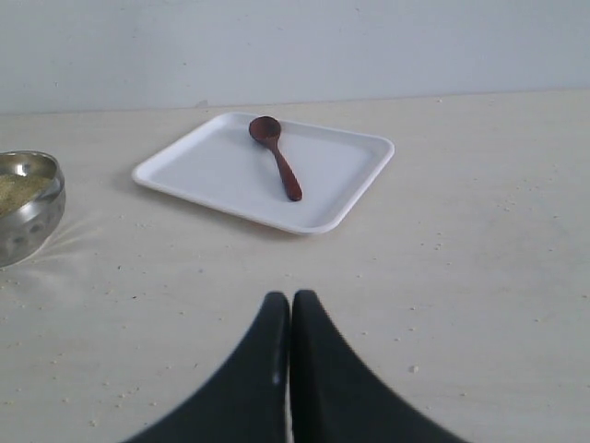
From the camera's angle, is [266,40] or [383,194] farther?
[266,40]

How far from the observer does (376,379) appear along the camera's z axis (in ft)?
0.257

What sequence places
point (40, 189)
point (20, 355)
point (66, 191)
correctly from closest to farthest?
point (20, 355)
point (40, 189)
point (66, 191)

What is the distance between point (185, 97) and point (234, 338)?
0.450 meters

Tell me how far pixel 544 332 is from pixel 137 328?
0.293 metres

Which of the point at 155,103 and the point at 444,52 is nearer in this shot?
the point at 444,52

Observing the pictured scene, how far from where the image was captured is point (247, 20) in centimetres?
61.0

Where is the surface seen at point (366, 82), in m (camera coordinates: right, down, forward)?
(0.104, -0.170, 0.647)

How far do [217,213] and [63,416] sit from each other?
22.1 cm

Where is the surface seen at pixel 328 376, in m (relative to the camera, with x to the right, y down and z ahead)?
(0.006, 0.030, 0.078)

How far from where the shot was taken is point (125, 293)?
1.247 feet

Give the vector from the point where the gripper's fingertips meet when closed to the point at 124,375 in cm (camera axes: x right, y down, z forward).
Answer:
(-11.5, 8.7, 19.6)

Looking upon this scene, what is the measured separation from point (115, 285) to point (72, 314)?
1.52 inches

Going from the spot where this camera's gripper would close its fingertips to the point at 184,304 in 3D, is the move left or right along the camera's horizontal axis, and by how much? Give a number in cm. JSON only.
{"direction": "left", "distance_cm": 8.6}

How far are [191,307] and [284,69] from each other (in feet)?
1.309

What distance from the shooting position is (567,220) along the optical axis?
0.409 metres

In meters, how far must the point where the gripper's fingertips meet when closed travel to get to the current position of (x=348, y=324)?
0.225

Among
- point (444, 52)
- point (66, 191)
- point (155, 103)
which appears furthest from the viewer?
point (155, 103)

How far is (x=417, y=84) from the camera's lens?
643mm

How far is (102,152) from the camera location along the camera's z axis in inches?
23.32

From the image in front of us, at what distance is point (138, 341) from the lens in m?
0.338

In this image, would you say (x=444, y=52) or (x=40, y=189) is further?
(x=444, y=52)

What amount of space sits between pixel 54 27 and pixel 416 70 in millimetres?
504

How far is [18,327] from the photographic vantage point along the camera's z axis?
35.9cm

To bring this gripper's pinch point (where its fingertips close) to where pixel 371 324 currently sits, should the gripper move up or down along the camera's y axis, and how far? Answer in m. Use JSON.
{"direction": "down", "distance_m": 0.057}

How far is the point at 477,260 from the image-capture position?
376 millimetres

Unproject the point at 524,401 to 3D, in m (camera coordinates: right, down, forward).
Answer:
(0.140, 0.120, 0.277)
